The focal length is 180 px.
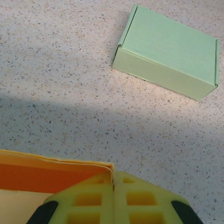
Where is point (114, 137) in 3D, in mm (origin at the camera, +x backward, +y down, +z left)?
(-233, 32, -3)

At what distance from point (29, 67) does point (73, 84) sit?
63 millimetres

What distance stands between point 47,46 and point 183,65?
0.652ft

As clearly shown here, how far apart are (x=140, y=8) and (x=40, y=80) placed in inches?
7.61

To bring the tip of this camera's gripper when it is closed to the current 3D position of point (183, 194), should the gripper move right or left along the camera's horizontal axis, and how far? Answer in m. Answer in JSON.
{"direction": "right", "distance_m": 0.087}

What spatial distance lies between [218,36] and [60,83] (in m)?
0.338

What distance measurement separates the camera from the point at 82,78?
25.9 centimetres

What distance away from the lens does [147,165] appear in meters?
0.227

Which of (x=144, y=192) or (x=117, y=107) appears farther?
(x=117, y=107)

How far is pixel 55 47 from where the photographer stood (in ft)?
0.890

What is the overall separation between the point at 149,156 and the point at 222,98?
6.82 inches

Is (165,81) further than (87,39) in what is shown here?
No

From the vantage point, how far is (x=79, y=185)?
0.076m

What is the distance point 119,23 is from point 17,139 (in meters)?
0.253

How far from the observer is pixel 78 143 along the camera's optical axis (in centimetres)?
21.9

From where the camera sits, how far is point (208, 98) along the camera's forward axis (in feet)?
0.975

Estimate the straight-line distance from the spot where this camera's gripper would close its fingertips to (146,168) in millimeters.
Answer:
143

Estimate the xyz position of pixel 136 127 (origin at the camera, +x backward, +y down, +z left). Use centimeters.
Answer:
(-24.6, 2.0, -3.3)

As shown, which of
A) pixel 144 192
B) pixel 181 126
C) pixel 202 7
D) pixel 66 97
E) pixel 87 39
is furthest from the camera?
pixel 202 7

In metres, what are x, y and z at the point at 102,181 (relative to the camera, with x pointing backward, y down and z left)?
(-0.080, 0.030, 0.004)

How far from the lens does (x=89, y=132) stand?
8.99 inches

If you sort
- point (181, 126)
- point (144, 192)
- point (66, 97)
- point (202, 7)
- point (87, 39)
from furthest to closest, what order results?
point (202, 7) > point (87, 39) > point (181, 126) > point (66, 97) > point (144, 192)

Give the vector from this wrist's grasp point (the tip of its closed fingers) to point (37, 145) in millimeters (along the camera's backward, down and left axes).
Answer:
(-116, 2, 87)

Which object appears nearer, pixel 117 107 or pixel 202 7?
pixel 117 107

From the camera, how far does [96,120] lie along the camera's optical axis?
238mm

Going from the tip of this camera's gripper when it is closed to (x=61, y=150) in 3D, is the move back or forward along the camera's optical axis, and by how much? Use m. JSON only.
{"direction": "forward", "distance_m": 0.119}

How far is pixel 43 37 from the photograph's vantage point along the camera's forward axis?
27.4 centimetres
